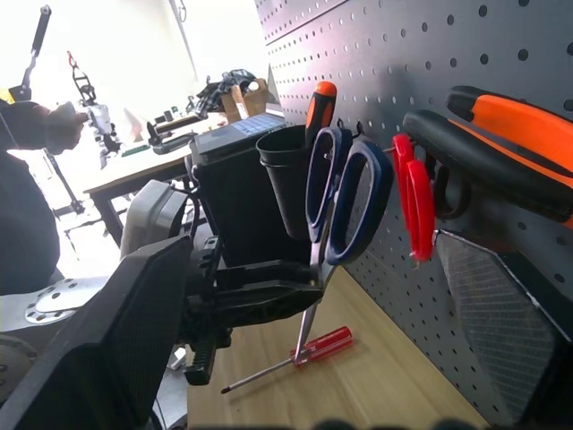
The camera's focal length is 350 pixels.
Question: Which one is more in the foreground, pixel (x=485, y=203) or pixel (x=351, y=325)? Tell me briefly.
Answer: That's pixel (x=485, y=203).

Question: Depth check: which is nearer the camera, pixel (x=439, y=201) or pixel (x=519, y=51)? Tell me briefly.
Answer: That's pixel (x=519, y=51).

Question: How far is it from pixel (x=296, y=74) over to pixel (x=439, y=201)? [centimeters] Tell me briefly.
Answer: Roughly 32.5 cm.

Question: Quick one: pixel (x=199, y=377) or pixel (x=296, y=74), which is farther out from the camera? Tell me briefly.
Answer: Pixel (x=296, y=74) is the more distant one.

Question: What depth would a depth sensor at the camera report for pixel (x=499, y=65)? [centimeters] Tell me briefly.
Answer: 18.3 cm.

